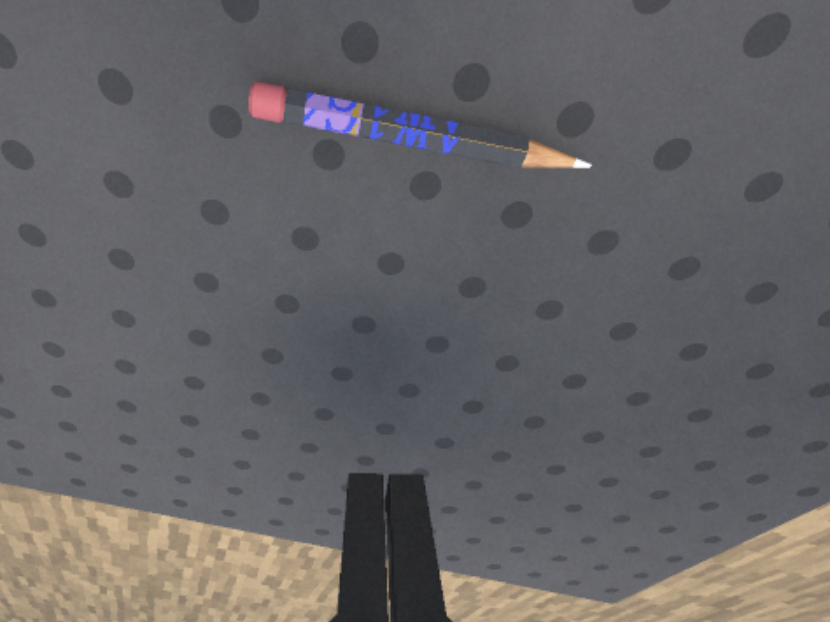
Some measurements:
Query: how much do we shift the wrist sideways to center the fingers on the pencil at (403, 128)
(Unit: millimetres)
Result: Estimate: 5 mm right.
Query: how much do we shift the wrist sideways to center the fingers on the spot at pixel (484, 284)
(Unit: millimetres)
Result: Estimate: 36 mm right.
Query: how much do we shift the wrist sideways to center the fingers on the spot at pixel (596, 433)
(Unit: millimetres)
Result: Estimate: 100 mm right.
